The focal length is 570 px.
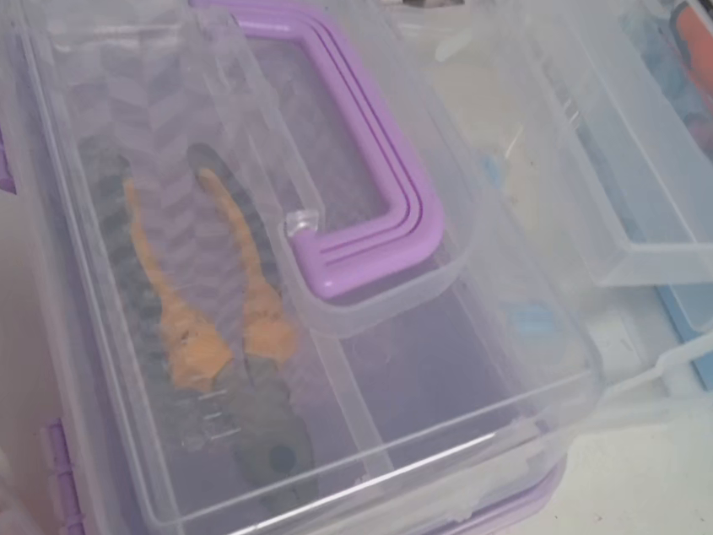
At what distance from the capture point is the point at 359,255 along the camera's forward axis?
7.00 inches

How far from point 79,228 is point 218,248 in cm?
3.8

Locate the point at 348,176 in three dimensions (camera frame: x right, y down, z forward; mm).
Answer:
(-2, -27, 200)

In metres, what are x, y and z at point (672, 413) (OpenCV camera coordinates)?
(0.191, 0.084, 0.331)

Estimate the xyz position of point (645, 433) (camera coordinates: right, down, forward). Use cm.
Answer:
(16.9, 9.1, 31.9)

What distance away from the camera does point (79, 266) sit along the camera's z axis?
156mm

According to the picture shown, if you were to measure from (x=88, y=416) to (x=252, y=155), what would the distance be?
0.095 meters

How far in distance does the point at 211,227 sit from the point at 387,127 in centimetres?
7.5

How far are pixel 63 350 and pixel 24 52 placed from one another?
103mm

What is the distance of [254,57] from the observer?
24.1cm

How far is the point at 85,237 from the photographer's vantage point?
0.537 feet

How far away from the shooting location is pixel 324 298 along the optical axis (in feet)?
0.548

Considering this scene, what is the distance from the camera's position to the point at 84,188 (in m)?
0.172

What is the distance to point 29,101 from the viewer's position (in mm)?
186

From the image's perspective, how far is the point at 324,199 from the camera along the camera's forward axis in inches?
7.52

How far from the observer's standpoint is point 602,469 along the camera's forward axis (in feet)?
0.978
